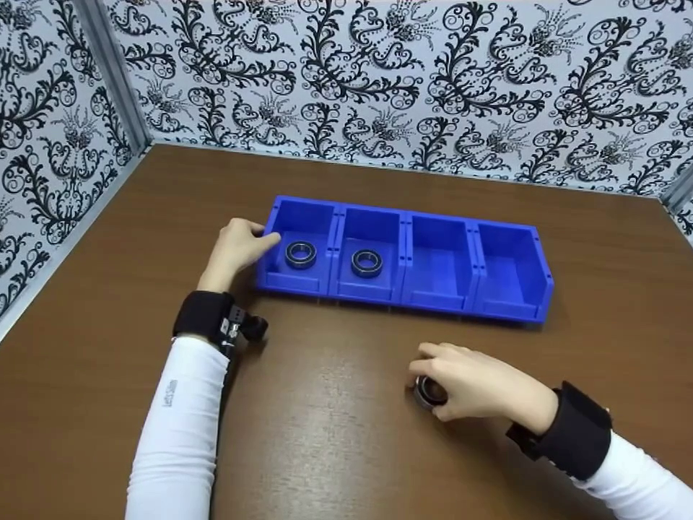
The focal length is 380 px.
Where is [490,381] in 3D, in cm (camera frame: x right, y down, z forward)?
(14.5, 12.2, 37.9)

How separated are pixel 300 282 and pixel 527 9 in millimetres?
557

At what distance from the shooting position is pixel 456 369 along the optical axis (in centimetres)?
40.1

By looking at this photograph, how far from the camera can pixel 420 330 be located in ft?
1.821

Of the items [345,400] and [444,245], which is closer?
[345,400]

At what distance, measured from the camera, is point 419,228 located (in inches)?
24.47

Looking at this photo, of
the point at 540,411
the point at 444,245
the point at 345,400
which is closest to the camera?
the point at 540,411

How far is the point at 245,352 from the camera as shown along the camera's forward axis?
0.512m

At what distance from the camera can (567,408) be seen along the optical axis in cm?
35.5

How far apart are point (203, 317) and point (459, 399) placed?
30.0cm

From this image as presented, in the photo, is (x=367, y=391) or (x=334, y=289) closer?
(x=367, y=391)

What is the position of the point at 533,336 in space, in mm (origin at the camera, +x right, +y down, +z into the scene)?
(274, 112, 552)

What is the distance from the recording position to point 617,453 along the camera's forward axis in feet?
1.123

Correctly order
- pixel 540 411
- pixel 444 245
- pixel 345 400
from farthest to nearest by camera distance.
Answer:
pixel 444 245, pixel 345 400, pixel 540 411

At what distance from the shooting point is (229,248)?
0.493m

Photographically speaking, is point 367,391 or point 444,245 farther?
point 444,245

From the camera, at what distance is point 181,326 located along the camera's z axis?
44.0cm

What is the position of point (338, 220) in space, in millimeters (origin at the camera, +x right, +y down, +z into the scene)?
(-12, -61, 590)

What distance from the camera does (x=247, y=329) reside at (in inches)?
19.31

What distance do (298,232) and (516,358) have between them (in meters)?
0.380

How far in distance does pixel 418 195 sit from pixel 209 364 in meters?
0.576

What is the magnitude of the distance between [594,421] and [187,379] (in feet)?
1.315

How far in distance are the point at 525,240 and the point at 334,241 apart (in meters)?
0.324
